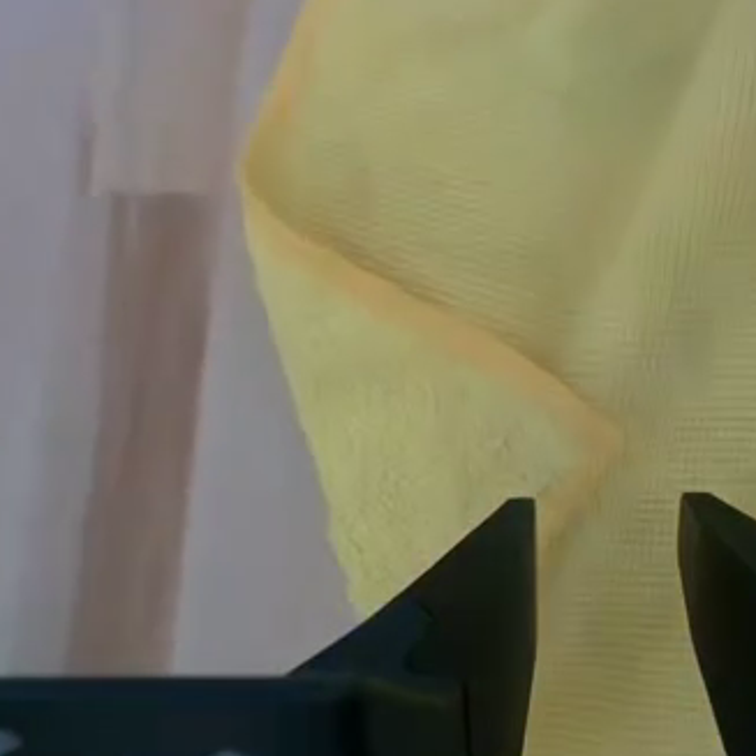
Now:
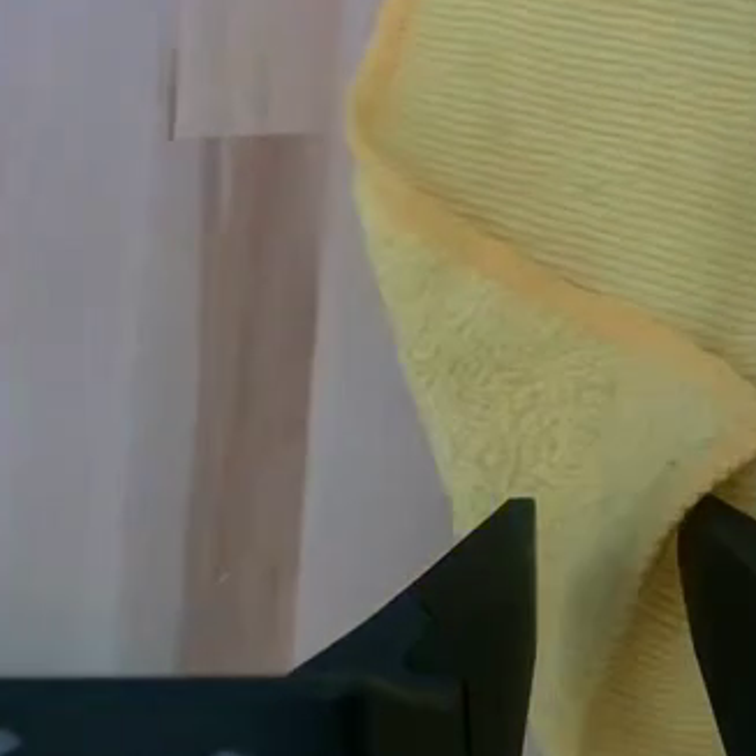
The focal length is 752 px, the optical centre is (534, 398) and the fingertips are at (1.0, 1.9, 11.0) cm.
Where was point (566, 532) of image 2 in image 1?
[432, 533]
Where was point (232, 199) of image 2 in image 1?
[135, 248]
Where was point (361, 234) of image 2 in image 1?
[251, 268]
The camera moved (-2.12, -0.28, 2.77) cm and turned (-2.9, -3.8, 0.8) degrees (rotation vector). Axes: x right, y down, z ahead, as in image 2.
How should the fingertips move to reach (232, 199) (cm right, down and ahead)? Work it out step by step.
Same point in image 1: (135, 248)
Lens distortion: small
Without the rotation = (135, 248) rotated by (2.9, 3.8, -0.8) degrees = (191, 219)
Disparity in x = 191 − 232 = -41 px
Pixels from centre = 191 − 534 = -343 px
Depth = (focal length × move right − pixels from centre × move ahead) ÷ disparity = (752 × (-2.12) − (-343) × 2.77) ÷ (-41) = (-1594.24 − (-950.11)) ÷ (-41) = -644.13 ÷ (-41) = 15.7 cm
Right of the camera = (x − centre x) × depth ÷ focal length = (232 − 534) × 15.7 ÷ 752 = -6.3 cm
Down from the camera = (y − centre y) × depth ÷ focal length = (199 − 398) × 15.7 ÷ 752 = -4.2 cm
Offset = (right, down, depth) − fingertips = (-6.3, -4.2, 15.7) − (1.0, 1.9, 11.0) = (-7.3, -6.1, 4.7) cm
Would closing now pinch that exact spot? no
